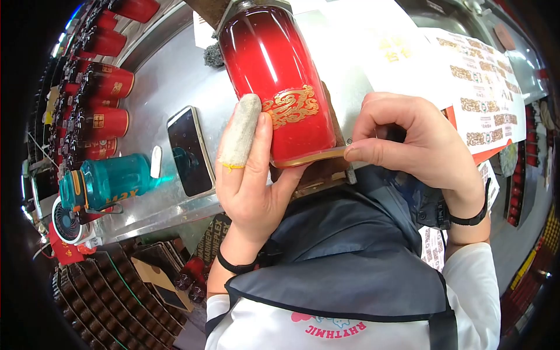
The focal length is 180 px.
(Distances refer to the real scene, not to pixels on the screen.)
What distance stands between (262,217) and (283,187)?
0.038m

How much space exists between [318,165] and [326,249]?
150 millimetres

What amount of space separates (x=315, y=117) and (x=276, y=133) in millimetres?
36

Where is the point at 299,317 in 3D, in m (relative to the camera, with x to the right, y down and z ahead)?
(0.006, 0.162, 0.161)

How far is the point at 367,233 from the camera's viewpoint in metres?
0.274

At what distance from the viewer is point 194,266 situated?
0.690m

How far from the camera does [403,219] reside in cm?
29.9

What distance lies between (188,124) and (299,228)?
0.899 ft

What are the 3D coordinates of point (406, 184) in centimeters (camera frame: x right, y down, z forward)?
(10.0, 0.6, 13.8)

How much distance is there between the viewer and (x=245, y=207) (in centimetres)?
15.1

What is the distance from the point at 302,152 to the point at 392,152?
77 mm

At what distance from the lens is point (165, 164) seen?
0.964 ft

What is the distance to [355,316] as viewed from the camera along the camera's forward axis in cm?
13.0

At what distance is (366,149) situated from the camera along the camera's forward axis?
0.433 ft

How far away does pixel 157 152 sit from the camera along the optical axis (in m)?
0.287

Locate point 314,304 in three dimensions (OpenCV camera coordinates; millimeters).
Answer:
(22, 140, 161)

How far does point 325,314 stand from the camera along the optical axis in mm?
146

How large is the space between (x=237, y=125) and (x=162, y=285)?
1.415 metres
